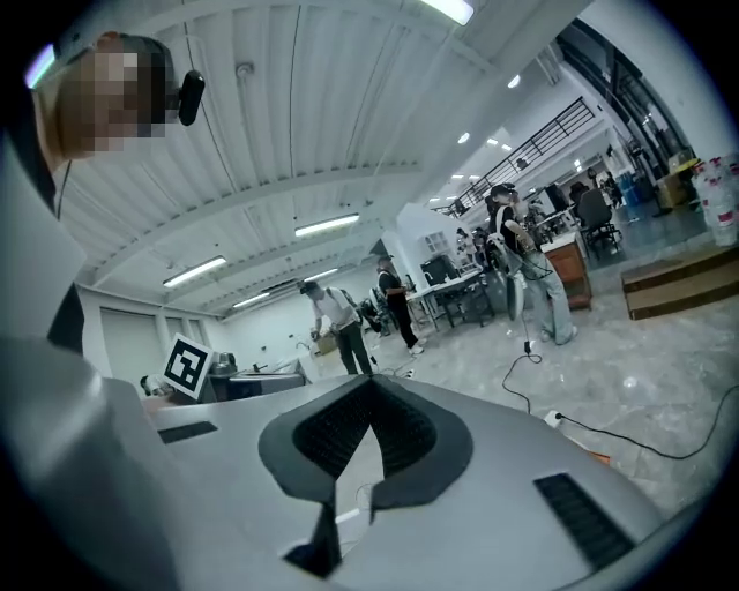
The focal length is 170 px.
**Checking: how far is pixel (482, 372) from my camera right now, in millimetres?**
1388mm

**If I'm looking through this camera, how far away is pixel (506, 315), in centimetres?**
218.5cm

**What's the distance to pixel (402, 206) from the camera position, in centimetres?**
366.4cm

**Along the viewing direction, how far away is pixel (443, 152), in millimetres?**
2201mm

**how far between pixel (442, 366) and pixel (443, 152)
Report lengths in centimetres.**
304.9cm

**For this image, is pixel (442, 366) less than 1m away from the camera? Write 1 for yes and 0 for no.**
0

